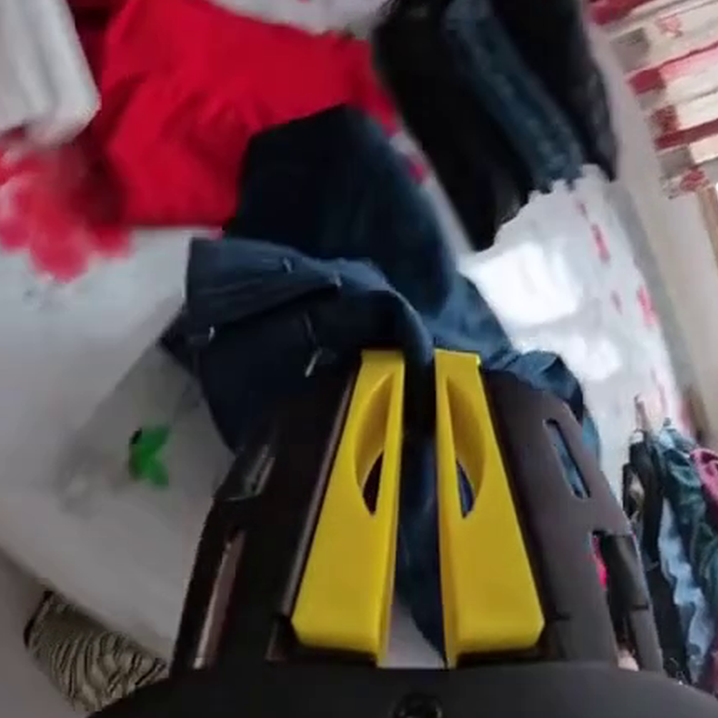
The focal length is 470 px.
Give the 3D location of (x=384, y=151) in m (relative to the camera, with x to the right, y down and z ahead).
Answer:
(0.019, -0.180, 0.386)

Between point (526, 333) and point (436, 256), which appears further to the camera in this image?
point (526, 333)

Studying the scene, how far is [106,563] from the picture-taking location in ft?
0.889

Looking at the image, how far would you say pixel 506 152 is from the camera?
2.195ft

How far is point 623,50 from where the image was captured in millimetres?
1410

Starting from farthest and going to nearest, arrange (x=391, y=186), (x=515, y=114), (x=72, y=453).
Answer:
(x=515, y=114) > (x=391, y=186) > (x=72, y=453)

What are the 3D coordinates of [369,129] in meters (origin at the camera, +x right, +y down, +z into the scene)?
(0.005, -0.197, 0.378)

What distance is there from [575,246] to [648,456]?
2.063ft

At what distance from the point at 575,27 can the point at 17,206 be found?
691mm

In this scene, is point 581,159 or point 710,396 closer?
point 581,159

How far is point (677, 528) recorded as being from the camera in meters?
0.997

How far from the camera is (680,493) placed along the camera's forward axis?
103.0 cm

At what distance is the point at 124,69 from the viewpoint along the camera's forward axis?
300mm

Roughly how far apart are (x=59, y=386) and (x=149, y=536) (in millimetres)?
114

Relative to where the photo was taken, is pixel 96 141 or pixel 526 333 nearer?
pixel 96 141

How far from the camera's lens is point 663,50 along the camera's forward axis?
132.5cm

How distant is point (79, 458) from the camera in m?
0.271

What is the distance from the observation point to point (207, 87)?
14.29 inches

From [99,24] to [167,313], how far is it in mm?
241

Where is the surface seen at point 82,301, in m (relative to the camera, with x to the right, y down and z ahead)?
(-0.187, -0.037, 0.291)

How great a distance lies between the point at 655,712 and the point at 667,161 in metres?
2.176

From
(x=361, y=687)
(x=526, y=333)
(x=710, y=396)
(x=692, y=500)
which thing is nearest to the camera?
(x=361, y=687)

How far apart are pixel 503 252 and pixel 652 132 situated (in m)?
1.425
